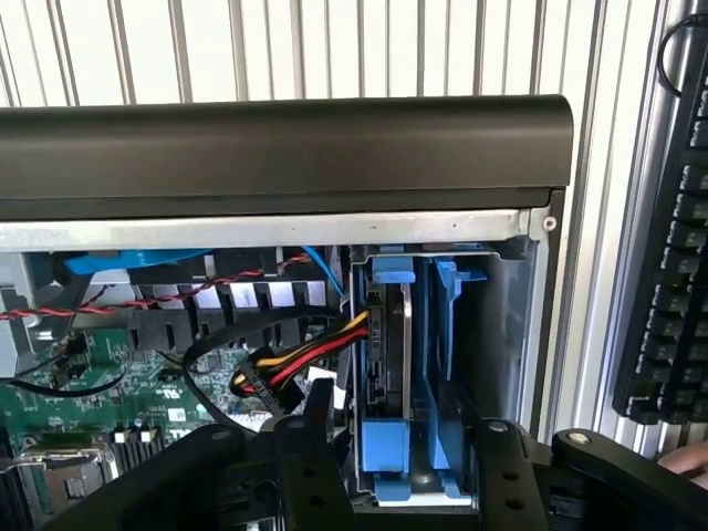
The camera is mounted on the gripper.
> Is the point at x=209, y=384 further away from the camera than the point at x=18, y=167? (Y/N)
Y.
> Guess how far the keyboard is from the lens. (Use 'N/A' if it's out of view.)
32 centimetres.
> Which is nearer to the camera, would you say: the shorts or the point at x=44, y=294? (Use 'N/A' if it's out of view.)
N/A
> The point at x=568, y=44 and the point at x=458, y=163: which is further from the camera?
I think the point at x=568, y=44.
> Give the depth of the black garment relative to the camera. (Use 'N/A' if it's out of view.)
N/A
